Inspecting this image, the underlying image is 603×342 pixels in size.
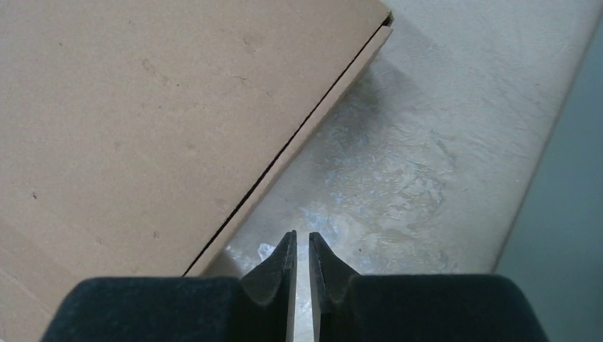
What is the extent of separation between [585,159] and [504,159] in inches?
1.55

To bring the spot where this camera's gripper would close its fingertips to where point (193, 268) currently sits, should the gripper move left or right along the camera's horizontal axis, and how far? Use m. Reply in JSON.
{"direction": "left", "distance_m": 0.051}

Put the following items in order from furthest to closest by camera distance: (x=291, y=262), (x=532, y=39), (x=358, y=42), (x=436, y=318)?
(x=532, y=39) > (x=358, y=42) > (x=291, y=262) > (x=436, y=318)

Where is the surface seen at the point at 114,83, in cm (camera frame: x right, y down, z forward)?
(-8.7, -4.2, 13.8)

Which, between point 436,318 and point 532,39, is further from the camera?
point 532,39

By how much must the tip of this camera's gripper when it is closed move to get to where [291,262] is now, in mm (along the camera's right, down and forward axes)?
(-3, 3, -46)

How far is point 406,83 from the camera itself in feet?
0.64

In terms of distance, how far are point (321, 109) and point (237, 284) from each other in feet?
0.35

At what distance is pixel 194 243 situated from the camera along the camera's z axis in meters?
0.14

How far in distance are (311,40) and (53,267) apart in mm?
160

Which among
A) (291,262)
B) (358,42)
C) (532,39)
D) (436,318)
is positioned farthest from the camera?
(532,39)

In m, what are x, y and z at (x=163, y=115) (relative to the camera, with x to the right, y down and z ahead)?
(-0.065, -0.027, 0.139)

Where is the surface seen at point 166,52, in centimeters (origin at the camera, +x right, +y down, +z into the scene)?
(-6.3, -5.5, 13.7)

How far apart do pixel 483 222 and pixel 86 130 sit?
23.1 centimetres

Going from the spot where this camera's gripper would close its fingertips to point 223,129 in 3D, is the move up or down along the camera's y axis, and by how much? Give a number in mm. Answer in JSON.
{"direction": "up", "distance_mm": 47}

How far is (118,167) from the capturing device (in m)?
0.14

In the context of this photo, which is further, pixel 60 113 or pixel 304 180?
pixel 304 180

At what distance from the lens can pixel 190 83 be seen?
138 millimetres

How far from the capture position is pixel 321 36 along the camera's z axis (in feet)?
0.44

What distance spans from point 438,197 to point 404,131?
0.160 feet

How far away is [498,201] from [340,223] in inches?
4.12

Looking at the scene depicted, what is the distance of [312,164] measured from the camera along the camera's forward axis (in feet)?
0.66

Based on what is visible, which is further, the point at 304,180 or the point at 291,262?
the point at 304,180

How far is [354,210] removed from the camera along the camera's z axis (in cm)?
20.3

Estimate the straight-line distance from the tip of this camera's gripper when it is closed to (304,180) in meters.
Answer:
0.06

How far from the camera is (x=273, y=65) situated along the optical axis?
13.6 cm

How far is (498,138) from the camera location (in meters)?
0.20
